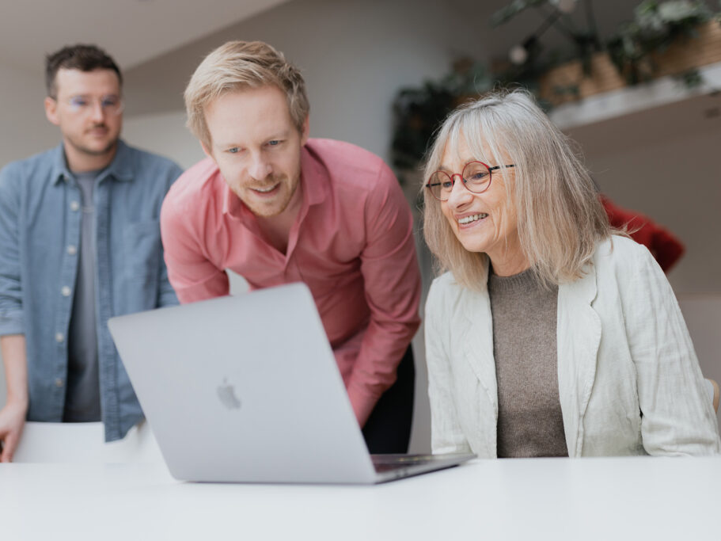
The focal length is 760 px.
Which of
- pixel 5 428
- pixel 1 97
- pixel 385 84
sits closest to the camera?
pixel 5 428

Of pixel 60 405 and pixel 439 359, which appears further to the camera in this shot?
pixel 60 405

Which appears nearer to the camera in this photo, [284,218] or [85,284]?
[284,218]

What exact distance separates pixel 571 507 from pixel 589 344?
75 centimetres

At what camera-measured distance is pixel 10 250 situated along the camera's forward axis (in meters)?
2.47

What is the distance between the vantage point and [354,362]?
202cm

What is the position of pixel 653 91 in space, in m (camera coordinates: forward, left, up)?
(4.95, -1.91, 1.17)

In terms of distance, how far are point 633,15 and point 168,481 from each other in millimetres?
6896

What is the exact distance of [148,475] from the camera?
4.15ft

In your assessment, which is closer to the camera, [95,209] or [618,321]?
[618,321]

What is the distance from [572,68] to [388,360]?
3968mm

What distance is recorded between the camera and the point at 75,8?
106 inches

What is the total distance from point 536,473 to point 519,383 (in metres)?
0.61

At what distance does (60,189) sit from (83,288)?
1.11ft

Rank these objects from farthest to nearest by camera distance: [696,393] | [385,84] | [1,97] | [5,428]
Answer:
[385,84] > [1,97] > [5,428] > [696,393]

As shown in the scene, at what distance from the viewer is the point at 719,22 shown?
4.27 m

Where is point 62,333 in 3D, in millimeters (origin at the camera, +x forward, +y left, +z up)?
(2429, 956, -200)

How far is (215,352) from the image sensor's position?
1.00m

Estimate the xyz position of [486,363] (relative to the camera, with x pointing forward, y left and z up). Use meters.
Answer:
(1.59, -0.26, -0.19)

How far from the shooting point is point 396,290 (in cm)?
192

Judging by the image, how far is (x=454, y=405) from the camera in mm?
1677

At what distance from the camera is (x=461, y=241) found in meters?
1.59

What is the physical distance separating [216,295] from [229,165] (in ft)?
1.40
